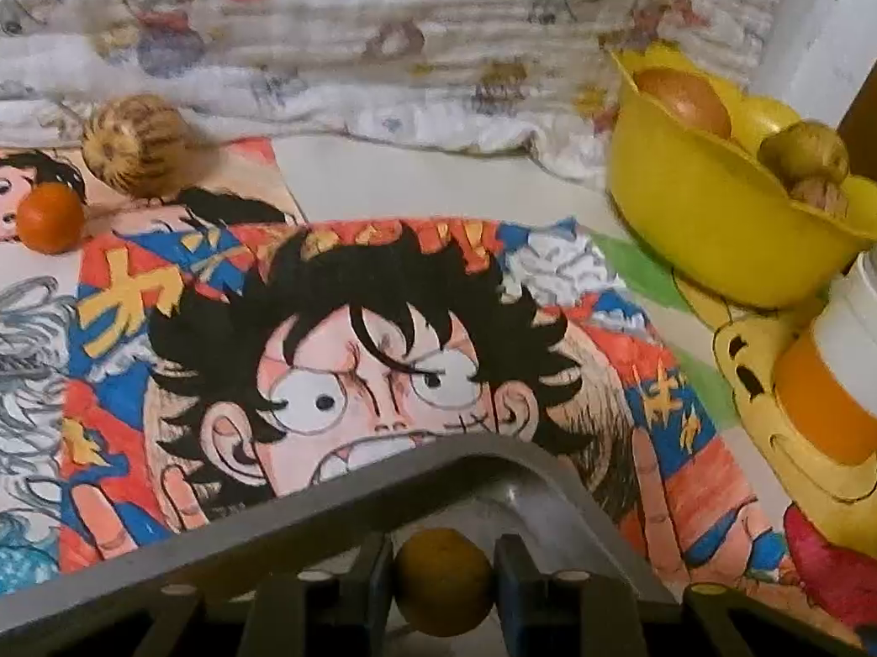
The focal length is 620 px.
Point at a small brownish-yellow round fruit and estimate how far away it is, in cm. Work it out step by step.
Location: (444, 590)
Endpoints: (443, 528), (443, 637)
Size in the image = 637 - 528 = 109 px
True size ~ 2.7 cm
Distance from the camera = focal length * true size / size in the image = 620 * 2.7 / 109 = 15.4 cm
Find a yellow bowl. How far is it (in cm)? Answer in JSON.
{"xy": [715, 220], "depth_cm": 30.7}
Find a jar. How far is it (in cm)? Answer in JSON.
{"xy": [858, 371], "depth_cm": 25.9}
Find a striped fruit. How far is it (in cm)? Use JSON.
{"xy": [129, 146], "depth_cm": 25.1}
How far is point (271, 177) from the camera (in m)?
0.320
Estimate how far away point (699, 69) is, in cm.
39.8
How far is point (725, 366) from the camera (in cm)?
32.3
